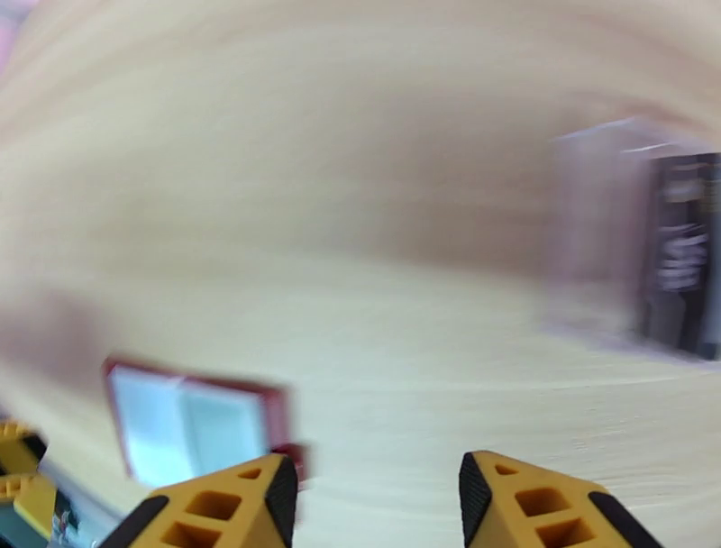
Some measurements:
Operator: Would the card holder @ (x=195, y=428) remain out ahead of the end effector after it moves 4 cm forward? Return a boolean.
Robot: true
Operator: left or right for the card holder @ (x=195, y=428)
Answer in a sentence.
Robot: The side of the gripper that the card holder @ (x=195, y=428) is on is the left.
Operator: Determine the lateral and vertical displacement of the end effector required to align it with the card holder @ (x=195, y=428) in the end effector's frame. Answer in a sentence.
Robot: The alignment correction needed for the card holder @ (x=195, y=428) in the gripper's own frame is 11.7 cm to the left and 9.4 cm down.
